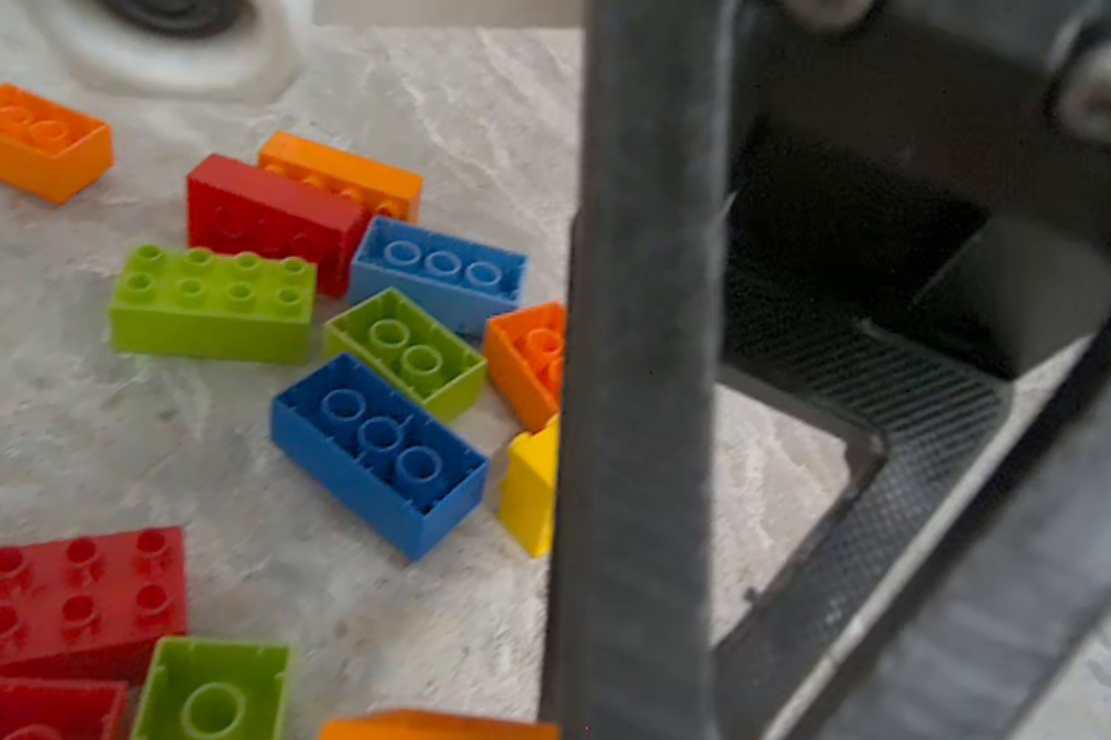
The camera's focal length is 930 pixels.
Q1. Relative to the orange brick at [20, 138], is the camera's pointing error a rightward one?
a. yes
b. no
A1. a. yes

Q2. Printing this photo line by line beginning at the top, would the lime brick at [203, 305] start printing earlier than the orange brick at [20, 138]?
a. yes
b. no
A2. b. no

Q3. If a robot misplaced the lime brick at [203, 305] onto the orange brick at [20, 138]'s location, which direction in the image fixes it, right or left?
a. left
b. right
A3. b. right

